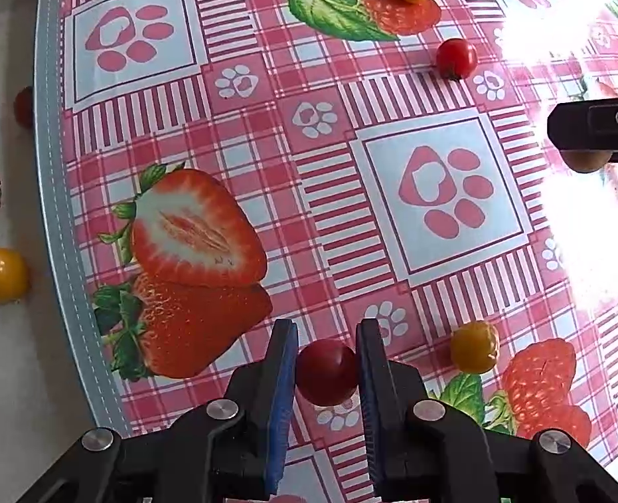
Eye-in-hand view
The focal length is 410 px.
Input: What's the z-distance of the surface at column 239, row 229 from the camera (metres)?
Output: ~0.169 m
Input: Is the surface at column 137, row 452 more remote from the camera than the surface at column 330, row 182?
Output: nope
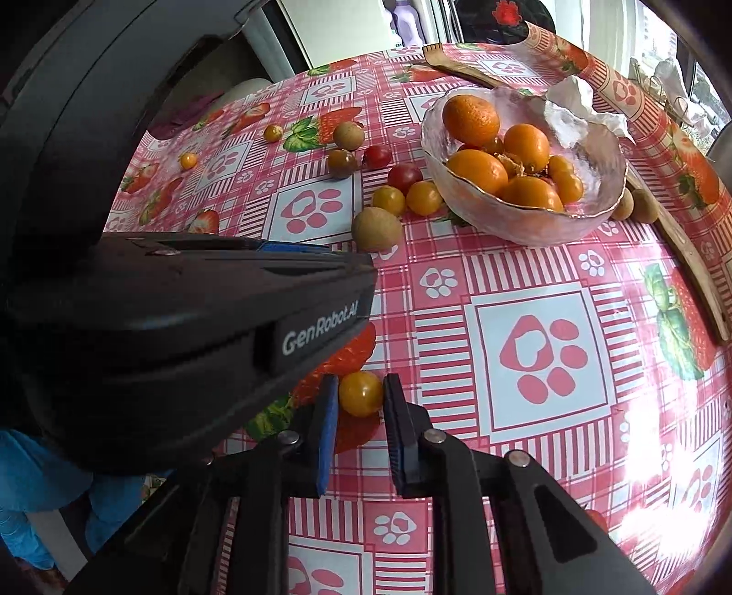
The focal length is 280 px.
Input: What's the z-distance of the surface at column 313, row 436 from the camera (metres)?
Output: ~0.079 m
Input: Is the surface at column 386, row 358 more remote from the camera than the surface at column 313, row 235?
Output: nope
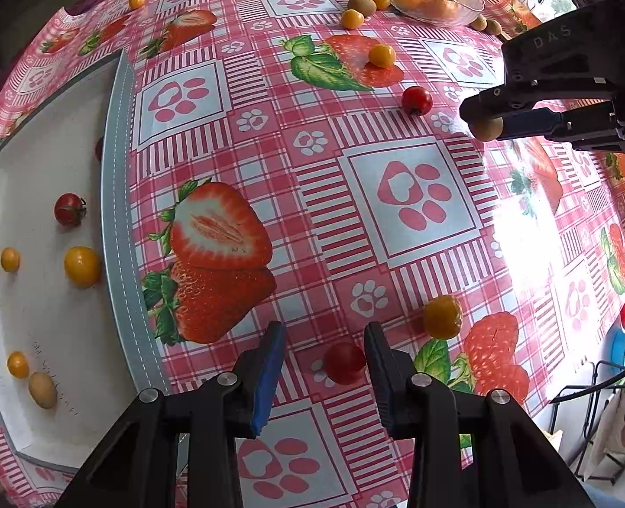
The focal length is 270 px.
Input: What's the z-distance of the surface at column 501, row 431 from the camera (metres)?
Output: ~0.044 m
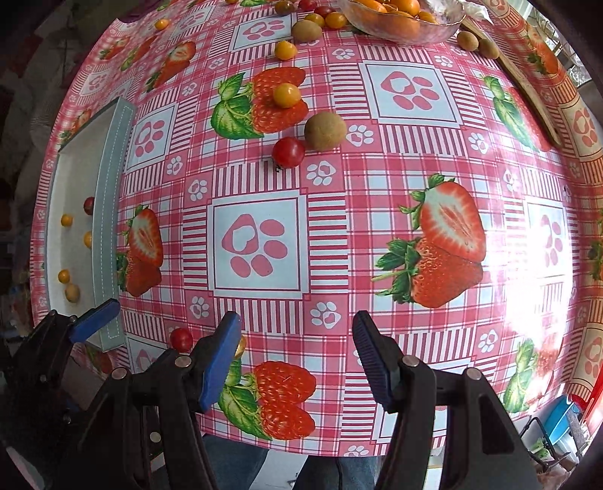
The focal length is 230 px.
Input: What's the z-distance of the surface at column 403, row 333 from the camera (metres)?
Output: ~0.138 m
